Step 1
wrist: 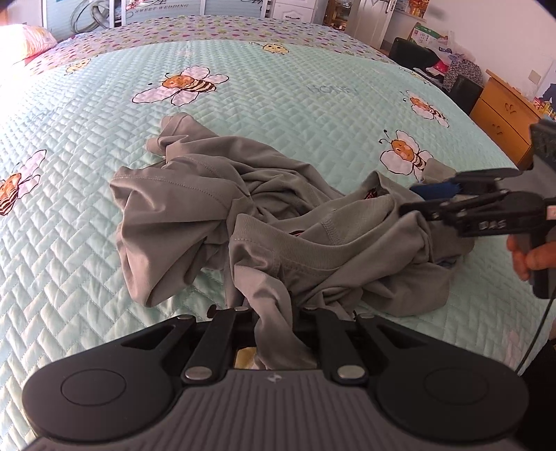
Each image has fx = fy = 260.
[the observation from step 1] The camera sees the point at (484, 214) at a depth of 15 cm.
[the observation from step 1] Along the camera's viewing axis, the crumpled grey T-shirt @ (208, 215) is 15 cm out.
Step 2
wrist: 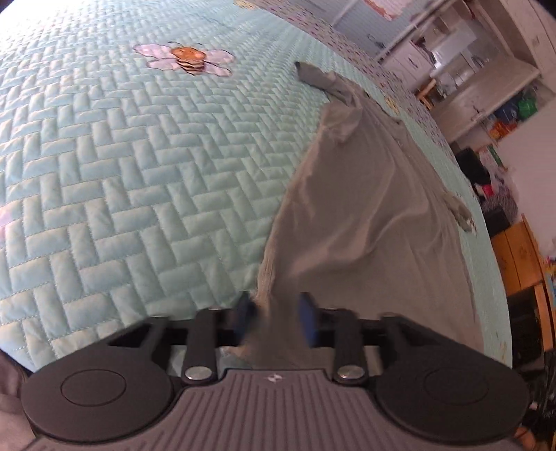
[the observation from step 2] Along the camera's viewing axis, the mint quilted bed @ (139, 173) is 17 cm out.
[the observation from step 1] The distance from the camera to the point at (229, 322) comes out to 9 cm.
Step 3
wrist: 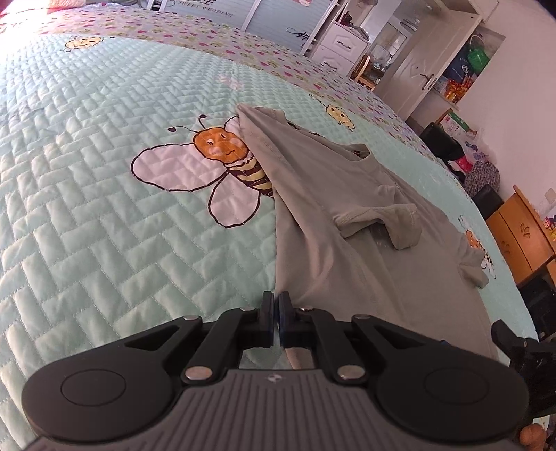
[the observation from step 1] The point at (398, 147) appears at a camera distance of 35 cm.
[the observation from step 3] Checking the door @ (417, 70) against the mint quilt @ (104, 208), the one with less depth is the mint quilt.
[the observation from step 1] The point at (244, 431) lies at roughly 4 cm from the camera.
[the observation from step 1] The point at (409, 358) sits 6 cm from the camera.
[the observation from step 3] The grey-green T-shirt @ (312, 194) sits 24 cm from the camera.
